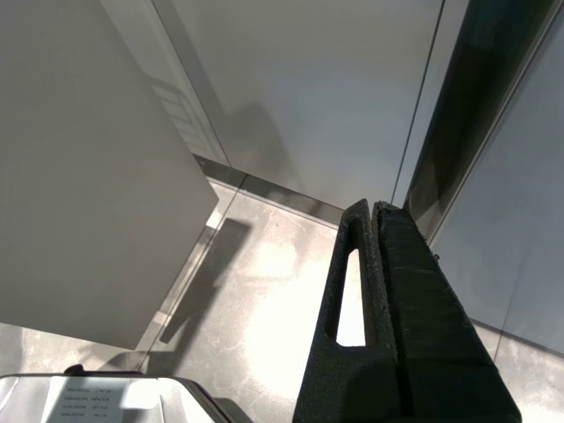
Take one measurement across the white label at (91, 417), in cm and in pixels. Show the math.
Physical span ≈ 10.2 cm
Edge pixels: (43, 416), (122, 418)
Apparent span = √((122 - 43)² + (418 - 416)²) = 79 px
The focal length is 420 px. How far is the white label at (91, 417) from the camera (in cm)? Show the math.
Distance = focal length · physical span / apparent span = 420 · 10.2 / 79 = 54.2 cm
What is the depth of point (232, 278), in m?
0.858
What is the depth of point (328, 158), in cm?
63.1
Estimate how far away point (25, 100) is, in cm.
35.4
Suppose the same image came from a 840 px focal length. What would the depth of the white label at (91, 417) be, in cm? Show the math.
Distance = focal length · physical span / apparent span = 840 · 10.2 / 79 = 108.5 cm
